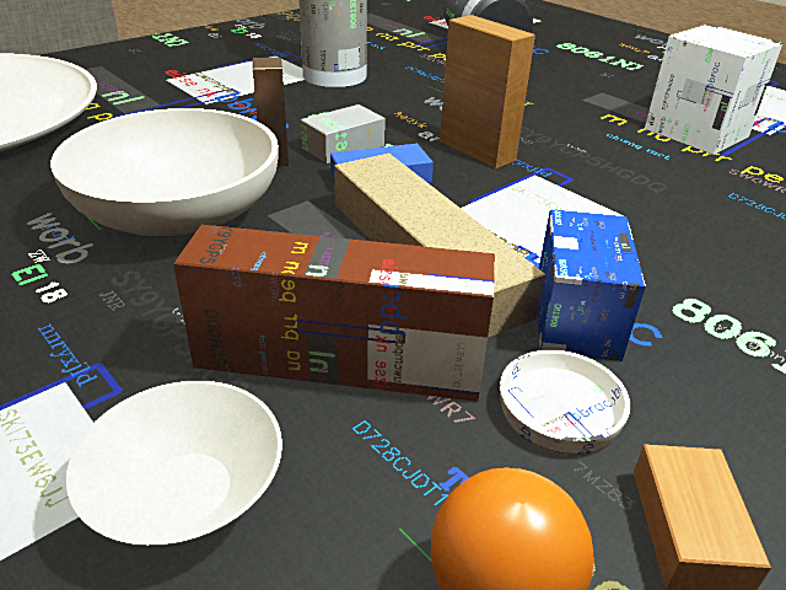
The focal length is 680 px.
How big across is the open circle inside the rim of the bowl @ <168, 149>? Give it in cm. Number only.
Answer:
13.6
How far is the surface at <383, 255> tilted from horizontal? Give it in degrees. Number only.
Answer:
0
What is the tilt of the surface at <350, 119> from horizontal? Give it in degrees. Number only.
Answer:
1
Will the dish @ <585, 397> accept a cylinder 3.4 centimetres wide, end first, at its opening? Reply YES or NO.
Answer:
YES
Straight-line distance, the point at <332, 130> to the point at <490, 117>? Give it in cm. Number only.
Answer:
12.5
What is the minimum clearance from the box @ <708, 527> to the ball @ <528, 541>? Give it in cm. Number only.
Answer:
3.6
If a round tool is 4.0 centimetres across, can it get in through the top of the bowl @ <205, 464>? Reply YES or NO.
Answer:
YES
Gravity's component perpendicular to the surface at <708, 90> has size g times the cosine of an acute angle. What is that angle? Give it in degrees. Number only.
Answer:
90
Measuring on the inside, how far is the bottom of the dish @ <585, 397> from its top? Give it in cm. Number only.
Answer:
0.9
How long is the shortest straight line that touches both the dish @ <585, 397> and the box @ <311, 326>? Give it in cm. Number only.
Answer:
1.0
